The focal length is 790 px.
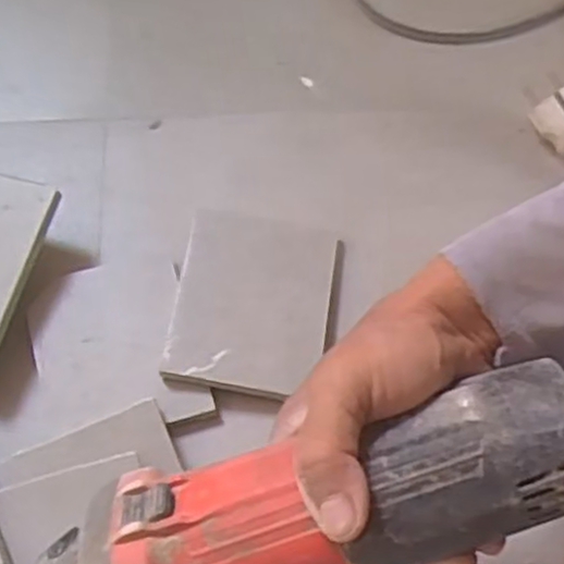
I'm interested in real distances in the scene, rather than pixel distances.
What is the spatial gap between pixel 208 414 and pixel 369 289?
13.3cm

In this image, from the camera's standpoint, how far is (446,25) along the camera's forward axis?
60.1cm

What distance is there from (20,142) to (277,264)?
20.0 cm

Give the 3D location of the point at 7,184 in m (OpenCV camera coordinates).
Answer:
(-0.168, -0.060, 0.482)

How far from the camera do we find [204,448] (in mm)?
458

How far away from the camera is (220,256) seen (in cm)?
48.9

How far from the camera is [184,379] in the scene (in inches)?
18.04

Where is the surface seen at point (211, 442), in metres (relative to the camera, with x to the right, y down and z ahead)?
(-0.041, 0.094, 0.460)

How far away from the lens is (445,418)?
0.29 m

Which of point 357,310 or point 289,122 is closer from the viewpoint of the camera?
point 357,310

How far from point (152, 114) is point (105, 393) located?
0.20 metres

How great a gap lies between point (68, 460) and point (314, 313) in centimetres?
16.5

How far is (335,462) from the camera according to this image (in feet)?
0.92

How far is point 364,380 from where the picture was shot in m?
0.29

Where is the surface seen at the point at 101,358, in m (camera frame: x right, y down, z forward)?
(-0.107, 0.046, 0.468)

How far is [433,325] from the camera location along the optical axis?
1.029ft

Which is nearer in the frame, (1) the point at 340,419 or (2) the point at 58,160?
(1) the point at 340,419

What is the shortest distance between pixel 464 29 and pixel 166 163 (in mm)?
248

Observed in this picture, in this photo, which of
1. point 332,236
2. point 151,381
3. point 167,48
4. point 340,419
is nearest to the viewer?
point 340,419

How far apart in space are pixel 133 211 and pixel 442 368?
27.6 centimetres

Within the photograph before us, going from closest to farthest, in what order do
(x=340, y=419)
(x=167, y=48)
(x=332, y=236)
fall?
(x=340, y=419), (x=332, y=236), (x=167, y=48)

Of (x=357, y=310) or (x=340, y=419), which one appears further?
(x=357, y=310)

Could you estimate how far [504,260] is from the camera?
317 mm
